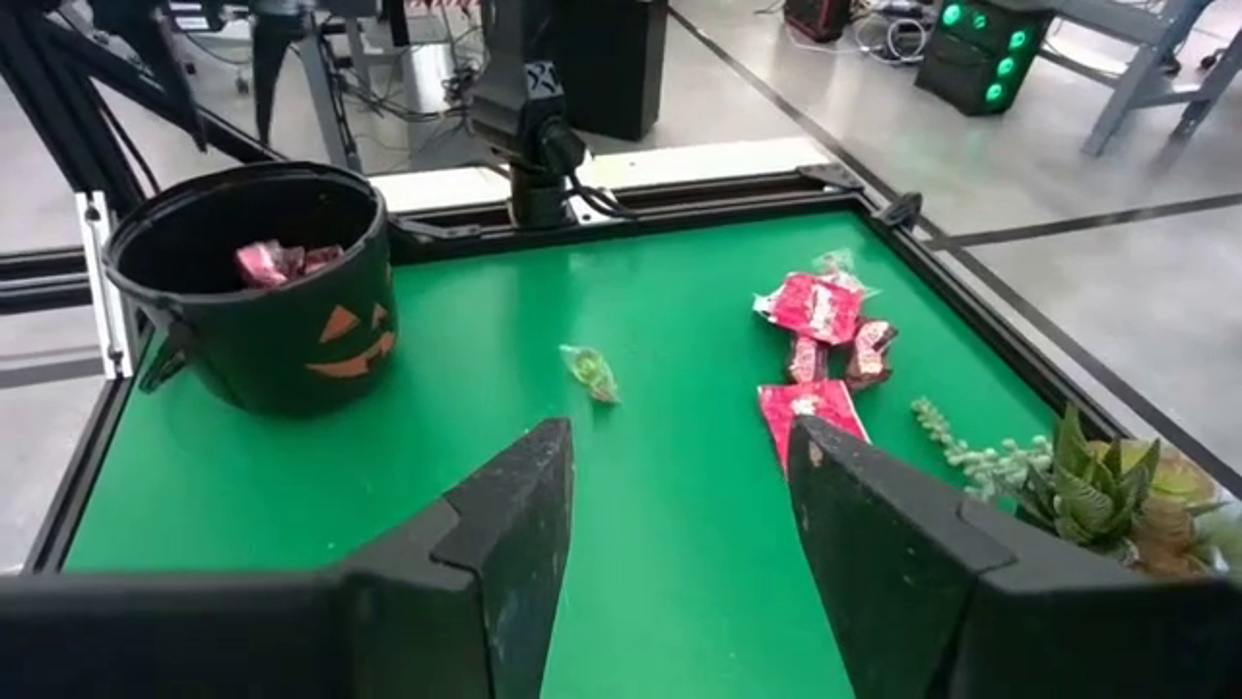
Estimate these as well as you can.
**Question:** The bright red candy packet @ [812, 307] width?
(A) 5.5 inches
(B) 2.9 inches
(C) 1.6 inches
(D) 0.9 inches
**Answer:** (B)

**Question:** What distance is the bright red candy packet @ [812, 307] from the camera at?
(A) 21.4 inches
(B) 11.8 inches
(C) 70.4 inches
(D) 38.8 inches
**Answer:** (A)

